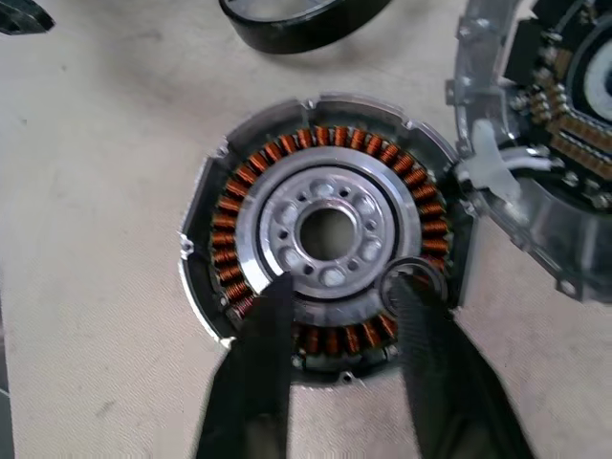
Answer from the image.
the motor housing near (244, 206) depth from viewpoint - 0.125 m.
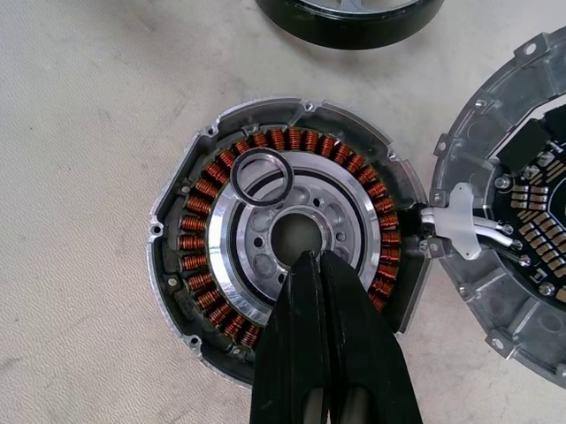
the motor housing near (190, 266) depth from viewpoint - 0.107 m.
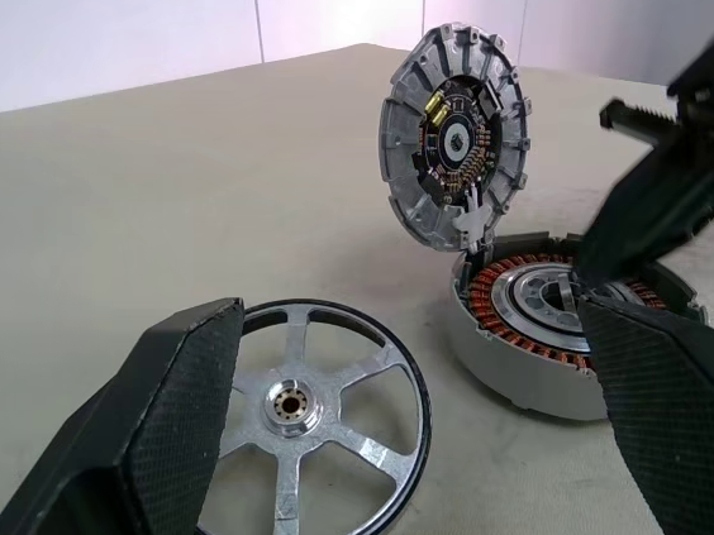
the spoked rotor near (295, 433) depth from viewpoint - 0.137 m.
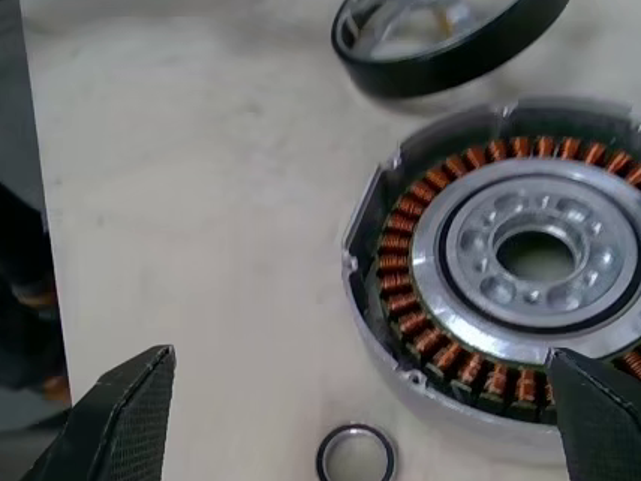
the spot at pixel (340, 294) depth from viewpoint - 0.171 m.
